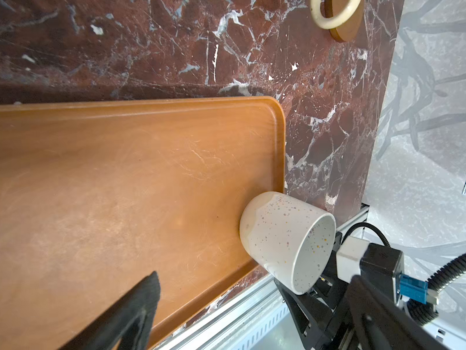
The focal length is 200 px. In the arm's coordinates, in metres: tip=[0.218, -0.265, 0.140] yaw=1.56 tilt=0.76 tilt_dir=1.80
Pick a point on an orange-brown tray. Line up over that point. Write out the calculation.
Orange-brown tray: at (126, 181)
Spot straight below the gripper: (157, 201)
Error right in the image ≈ -0.021 m
Error up in the image ≈ 0.023 m
Image right, in the arm's axes = (cos(yaw), sin(yaw)) = (cos(1.56), sin(1.56)) = (0.011, 1.000)
Image up, in the arm's axes = (-sin(yaw), cos(yaw)) = (-1.000, 0.011)
Move = error right * image right + error up * image up = -0.021 * (0.011, 1.000) + 0.023 * (-1.000, 0.011) = (-0.023, -0.021) m
New position = tip + move = (0.218, -0.265) + (-0.023, -0.021) = (0.195, -0.286) m
Distance to move = sqrt((-0.023)^2 + (-0.021)^2) = 0.031 m
Lined up before moving (within 0.02 m)? 0.031 >= 0.02, so no
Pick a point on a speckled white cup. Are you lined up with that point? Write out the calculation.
Speckled white cup: at (286, 239)
Spot straight below the gripper: (157, 201)
Error right in the image ≈ 0.086 m
Error up in the image ≈ -0.036 m
Image right, in the arm's axes = (cos(yaw), sin(yaw)) = (cos(1.56), sin(1.56)) = (0.011, 1.000)
Image up, in the arm's axes = (-sin(yaw), cos(yaw)) = (-1.000, 0.011)
Move = error right * image right + error up * image up = 0.086 * (0.011, 1.000) + (-0.036) * (-1.000, 0.011) = (0.037, 0.086) m
New position = tip + move = (0.218, -0.265) + (0.037, 0.086) = (0.255, -0.179) m
Distance to move = sqrt(0.037^2 + 0.086^2) = 0.094 m
Lined up (within 0.02 m)? 0.094 >= 0.02, so no
